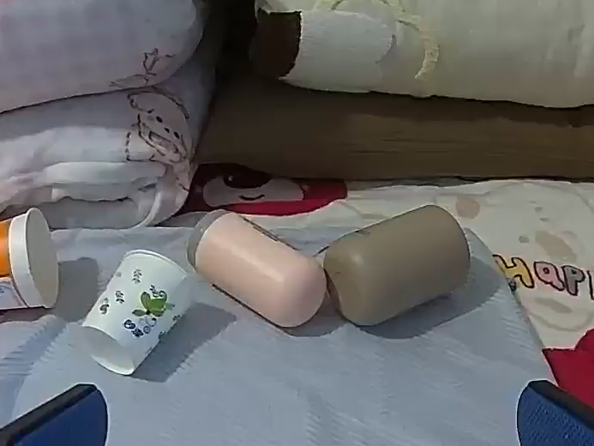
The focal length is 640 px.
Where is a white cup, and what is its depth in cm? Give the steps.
Location: (152, 290)
Endpoints: (102, 366), (171, 260)
Apparent size = √((171 - 102)² + (366 - 260)²) = 126 px
Real size ≈ 9.7 cm
Distance = focal length × real size / apparent size = 640 × 9.7 / 126 = 49.3 cm
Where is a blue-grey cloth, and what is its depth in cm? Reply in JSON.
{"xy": [333, 441], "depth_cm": 42.4}
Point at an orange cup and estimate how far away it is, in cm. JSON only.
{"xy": [4, 266], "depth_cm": 47.7}
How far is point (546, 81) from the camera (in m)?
0.658
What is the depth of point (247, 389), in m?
0.460
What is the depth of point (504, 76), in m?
0.655
